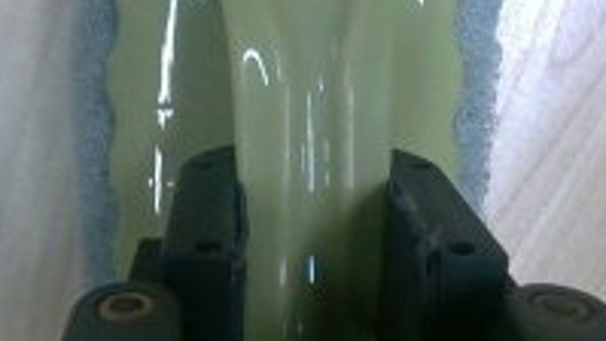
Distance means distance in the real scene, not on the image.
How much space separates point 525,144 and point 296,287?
0.283 feet

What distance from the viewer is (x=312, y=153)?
3.71 inches

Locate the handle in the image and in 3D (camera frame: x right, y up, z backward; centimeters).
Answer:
(309, 196), at (0.1, -0.4, -9.4)

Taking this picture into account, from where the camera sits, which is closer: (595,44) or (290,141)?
(290,141)

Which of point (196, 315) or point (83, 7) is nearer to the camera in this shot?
point (196, 315)

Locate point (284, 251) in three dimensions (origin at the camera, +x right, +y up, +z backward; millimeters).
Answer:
(-3, -11, -93)

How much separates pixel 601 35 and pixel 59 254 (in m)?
0.136

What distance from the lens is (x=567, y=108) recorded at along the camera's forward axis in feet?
0.516

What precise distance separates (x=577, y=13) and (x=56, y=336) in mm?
145

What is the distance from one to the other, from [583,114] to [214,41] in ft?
0.305

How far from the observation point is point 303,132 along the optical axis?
9.4 cm

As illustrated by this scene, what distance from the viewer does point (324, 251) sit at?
9.5 centimetres

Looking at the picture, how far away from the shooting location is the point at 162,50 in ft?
0.367

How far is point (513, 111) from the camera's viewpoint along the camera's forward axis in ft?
0.514

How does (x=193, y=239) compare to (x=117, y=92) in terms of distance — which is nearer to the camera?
(x=193, y=239)

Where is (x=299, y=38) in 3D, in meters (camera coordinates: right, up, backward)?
(-0.001, 0.019, -0.095)

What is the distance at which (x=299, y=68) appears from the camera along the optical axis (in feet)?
0.309

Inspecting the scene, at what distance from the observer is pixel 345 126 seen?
0.313 ft
